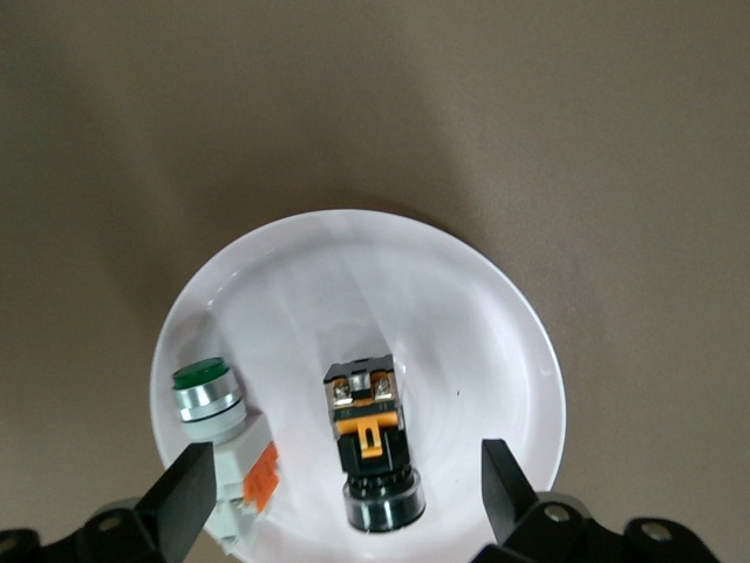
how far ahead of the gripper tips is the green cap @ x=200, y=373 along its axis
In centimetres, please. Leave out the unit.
3.6
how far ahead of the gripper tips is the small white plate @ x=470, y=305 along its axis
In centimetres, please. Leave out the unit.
3.9
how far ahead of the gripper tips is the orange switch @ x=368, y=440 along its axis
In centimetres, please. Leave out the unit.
1.8
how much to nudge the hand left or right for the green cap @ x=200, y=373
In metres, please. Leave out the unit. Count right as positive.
-0.066
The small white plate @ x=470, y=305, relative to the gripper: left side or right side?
right
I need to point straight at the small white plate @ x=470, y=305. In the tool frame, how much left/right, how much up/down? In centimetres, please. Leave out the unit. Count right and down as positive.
(5.2, -4.6)
